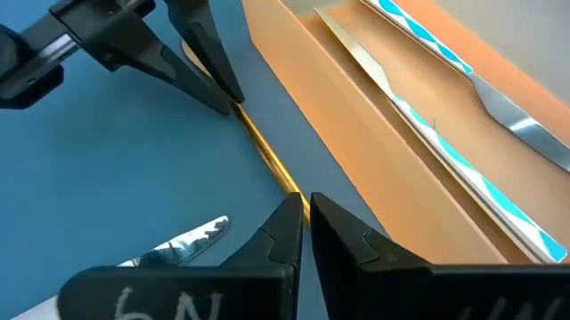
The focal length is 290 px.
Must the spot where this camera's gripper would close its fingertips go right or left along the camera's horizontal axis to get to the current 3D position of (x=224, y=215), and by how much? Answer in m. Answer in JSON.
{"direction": "left", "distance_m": 0.043}

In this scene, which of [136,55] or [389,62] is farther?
[389,62]

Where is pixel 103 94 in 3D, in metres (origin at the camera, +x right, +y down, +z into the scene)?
(-0.130, -0.048, 0.208)

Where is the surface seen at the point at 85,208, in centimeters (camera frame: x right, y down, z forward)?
(-11.2, 2.7, 16.3)

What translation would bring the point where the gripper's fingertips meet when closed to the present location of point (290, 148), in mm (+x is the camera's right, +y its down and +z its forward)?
(-6, -26, 75)

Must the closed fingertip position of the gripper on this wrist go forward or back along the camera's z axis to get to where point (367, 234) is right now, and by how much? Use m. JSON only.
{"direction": "back", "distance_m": 0.036}

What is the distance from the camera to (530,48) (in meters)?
0.225

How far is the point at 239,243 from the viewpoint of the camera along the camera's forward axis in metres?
0.153

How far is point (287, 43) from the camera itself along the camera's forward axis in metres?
0.174

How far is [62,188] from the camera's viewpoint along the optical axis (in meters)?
0.169

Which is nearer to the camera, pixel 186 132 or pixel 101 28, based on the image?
pixel 101 28

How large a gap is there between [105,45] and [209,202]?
0.314 feet

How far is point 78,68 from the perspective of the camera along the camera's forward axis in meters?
0.221

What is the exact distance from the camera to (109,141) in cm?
18.7

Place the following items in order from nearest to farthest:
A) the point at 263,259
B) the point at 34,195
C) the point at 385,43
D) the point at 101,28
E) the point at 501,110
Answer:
the point at 263,259, the point at 101,28, the point at 34,195, the point at 501,110, the point at 385,43

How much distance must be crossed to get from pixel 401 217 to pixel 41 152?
21.8 cm

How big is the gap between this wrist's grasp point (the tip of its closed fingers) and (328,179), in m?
0.066

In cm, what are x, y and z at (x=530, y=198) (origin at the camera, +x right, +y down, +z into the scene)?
(14.1, 2.2, 16.3)

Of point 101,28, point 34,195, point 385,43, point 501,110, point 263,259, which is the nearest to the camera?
point 263,259

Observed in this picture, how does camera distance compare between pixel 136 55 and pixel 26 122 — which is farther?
pixel 26 122

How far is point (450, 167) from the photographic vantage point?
16.2 cm

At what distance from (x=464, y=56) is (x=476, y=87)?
0.040m

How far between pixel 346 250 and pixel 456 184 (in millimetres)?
130

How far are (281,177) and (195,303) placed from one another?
13.4 cm

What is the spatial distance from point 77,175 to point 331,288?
0.553ft

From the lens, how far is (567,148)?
17.7 cm

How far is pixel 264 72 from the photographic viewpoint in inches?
8.61
